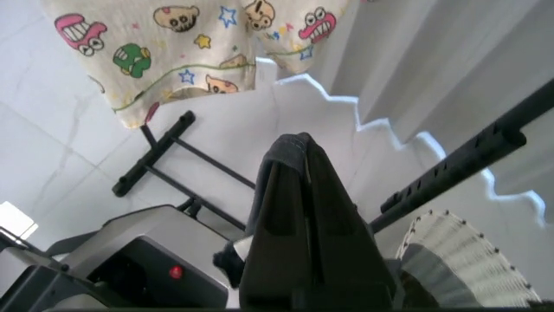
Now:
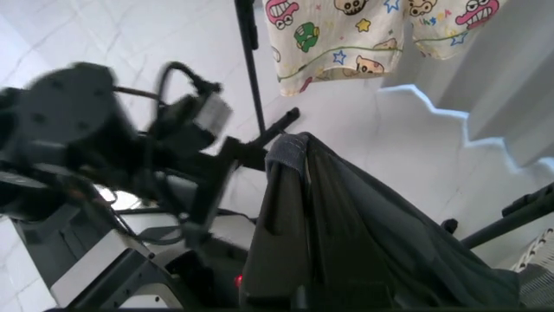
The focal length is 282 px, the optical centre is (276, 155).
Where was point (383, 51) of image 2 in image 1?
[231, 69]
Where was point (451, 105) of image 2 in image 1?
[342, 91]
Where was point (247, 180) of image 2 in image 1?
[144, 201]
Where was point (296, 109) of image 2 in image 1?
[190, 113]
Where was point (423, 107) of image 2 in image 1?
[318, 95]
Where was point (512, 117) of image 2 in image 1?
[391, 100]
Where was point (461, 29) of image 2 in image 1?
[306, 44]
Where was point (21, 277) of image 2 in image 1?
out of view
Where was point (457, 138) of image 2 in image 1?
[350, 123]
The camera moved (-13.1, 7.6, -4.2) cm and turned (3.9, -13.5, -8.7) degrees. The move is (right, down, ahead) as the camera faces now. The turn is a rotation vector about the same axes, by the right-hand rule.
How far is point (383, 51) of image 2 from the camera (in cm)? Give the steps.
In image 1: (231, 69)
Lens distortion: small
With the camera's turn undone = (231, 69) rotated by (-3.9, 13.5, 8.7) degrees = (310, 89)
Parallax in x = 310 - 383 = -73 px
Pixels from centre = 310 - 276 = 34 px
Depth = (focal length * move right - pixels from centre * move ahead) / parallax = (282 * (-13.1) - 34 * (-4.2)) / (-73) = (-3694.2 - (-142.8)) / (-73) = -3551.4 / (-73) = 48.6 cm
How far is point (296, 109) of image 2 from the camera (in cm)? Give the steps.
In image 1: (190, 113)
Lens distortion: small
With the camera's turn undone = (190, 113) rotated by (-3.9, 13.5, 8.7) degrees = (265, 127)
Parallax in x = 265 - 296 = -31 px
Pixels from centre = 265 - 276 = -11 px
Depth = (focal length * move right - pixels from centre * move ahead) / parallax = (282 * (-13.1) - (-11) * (-4.2)) / (-31) = (-3694.2 - 46.2) / (-31) = -3740.4 / (-31) = 120.7 cm
